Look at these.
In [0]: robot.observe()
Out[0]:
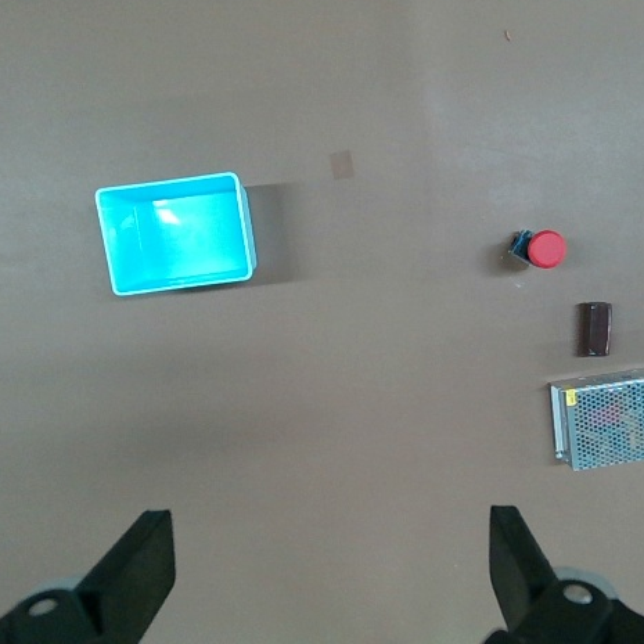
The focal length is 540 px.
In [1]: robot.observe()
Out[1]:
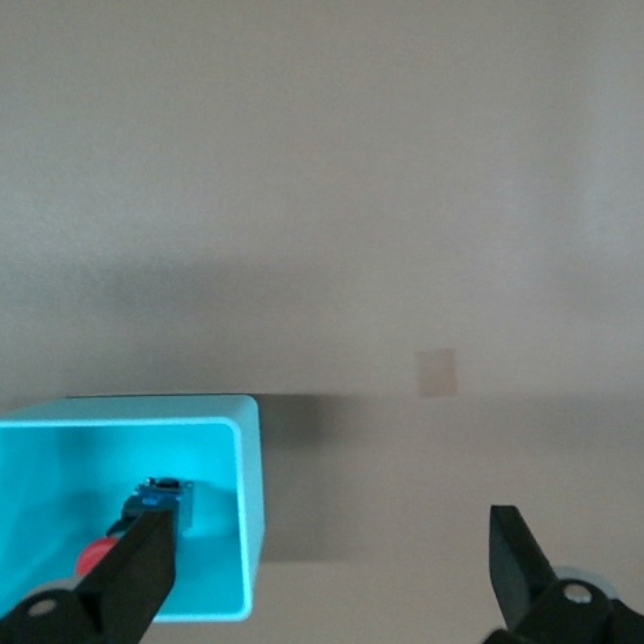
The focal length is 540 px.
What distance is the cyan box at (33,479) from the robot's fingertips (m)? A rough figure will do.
about 0.23 metres

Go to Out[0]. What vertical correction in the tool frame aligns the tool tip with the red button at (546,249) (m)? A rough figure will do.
up: 0.10 metres

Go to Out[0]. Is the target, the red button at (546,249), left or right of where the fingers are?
right

